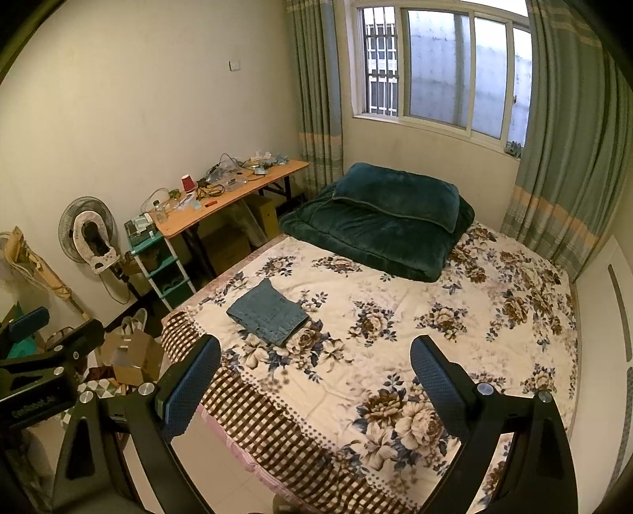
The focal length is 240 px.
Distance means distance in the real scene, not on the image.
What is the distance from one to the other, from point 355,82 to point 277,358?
80.37 inches

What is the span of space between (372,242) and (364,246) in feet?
0.133

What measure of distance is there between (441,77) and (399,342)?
68.64 inches

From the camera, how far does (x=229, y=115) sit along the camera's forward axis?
1513 mm

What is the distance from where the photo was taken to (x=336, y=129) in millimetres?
1823

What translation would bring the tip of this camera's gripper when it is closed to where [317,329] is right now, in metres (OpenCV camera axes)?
(0.004, 0.197, 0.772)

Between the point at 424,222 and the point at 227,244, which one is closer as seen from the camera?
the point at 424,222

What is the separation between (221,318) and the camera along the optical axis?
3.164 ft

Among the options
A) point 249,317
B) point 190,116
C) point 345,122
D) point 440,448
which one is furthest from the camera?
point 345,122

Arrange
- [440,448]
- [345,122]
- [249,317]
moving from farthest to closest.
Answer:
[345,122] → [249,317] → [440,448]

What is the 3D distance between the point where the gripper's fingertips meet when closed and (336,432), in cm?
65.9

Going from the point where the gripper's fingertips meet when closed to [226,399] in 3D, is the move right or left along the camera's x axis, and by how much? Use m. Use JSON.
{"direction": "left", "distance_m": 0.302}

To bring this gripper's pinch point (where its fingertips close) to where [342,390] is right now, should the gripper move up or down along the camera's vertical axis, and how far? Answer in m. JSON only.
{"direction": "down", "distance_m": 0.361}

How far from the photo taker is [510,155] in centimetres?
107.4

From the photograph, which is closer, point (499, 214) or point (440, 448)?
point (440, 448)

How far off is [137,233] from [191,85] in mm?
1080

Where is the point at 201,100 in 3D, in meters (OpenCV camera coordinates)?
(-0.813, -1.189, 1.278)

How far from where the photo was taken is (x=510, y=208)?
1224mm

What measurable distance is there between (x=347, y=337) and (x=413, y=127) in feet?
4.990

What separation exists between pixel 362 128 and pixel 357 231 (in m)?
1.150

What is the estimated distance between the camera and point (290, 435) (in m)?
0.598

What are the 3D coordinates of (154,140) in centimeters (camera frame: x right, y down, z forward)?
(-107.8, -84.6, 119.1)

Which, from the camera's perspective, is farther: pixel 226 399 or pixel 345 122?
pixel 345 122

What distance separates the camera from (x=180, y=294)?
146.4cm

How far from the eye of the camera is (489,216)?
140.5cm

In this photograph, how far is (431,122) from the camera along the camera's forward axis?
55.25 inches

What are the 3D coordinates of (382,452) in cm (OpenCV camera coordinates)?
(19.4, 54.0, 54.0)
